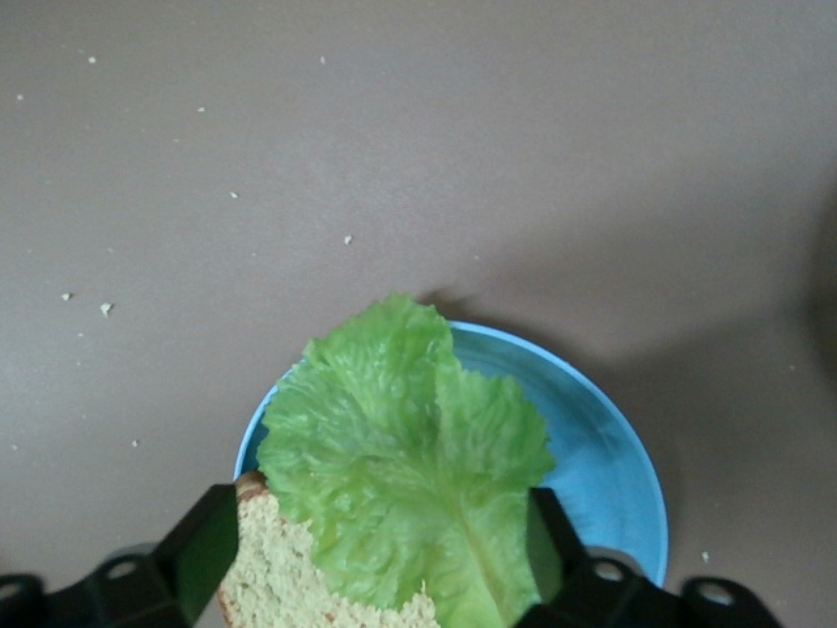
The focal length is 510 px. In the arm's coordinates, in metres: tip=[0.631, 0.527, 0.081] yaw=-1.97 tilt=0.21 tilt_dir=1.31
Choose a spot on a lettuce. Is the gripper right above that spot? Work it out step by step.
Lettuce: pixel (404, 458)
Where the gripper would land: (388, 500)
Gap right in the image ≈ 0.005 m
Gap up in the image ≈ 0.014 m
Image right, in the arm's axes = (cos(yaw), sin(yaw)) = (cos(-1.97), sin(-1.97)) = (-0.389, -0.921)
Image up, in the arm's axes = (-sin(yaw), cos(yaw)) = (0.921, -0.389)
Move = gap right * image right + gap up * image up = 0.005 * (-0.389, -0.921) + 0.014 * (0.921, -0.389) = (0.011, -0.010) m
New position = tip + move = (0.631, 0.527) + (0.011, -0.010) = (0.642, 0.517) m
Distance to move = sqrt(0.011^2 + (-0.010)^2) = 0.015 m
Lined up (within 0.02 m)? 0.015 < 0.02, so yes
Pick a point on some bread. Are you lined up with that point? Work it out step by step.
Bread: pixel (294, 576)
Where the gripper would land: (388, 500)
Gap right in the image ≈ -0.049 m
Gap up in the image ≈ -0.054 m
Image right, in the arm's axes = (cos(yaw), sin(yaw)) = (cos(-1.97), sin(-1.97)) = (-0.389, -0.921)
Image up, in the arm's axes = (-sin(yaw), cos(yaw)) = (0.921, -0.389)
Move = gap right * image right + gap up * image up = -0.049 * (-0.389, -0.921) + (-0.054) * (0.921, -0.389) = (-0.031, 0.066) m
New position = tip + move = (0.631, 0.527) + (-0.031, 0.066) = (0.600, 0.593) m
Distance to move = sqrt((-0.031)^2 + 0.066^2) = 0.073 m
Lined up (within 0.02 m)? 0.073 >= 0.02, so no
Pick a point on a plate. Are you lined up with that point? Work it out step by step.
Plate: pixel (610, 458)
Where the gripper would land: (388, 500)
Gap right in the image ≈ 0.080 m
Gap up in the image ≈ -0.012 m (measured parallel to the ground, though from here the point appears above the landing spot)
Image right, in the arm's axes = (cos(yaw), sin(yaw)) = (cos(-1.97), sin(-1.97)) = (-0.389, -0.921)
Image up, in the arm's axes = (-sin(yaw), cos(yaw)) = (0.921, -0.389)
Move = gap right * image right + gap up * image up = 0.080 * (-0.389, -0.921) + (-0.012) * (0.921, -0.389) = (-0.042, -0.069) m
New position = tip + move = (0.631, 0.527) + (-0.042, -0.069) = (0.589, 0.458) m
Distance to move = sqrt((-0.042)^2 + (-0.069)^2) = 0.081 m
Lined up (within 0.02 m)? 0.081 >= 0.02, so no
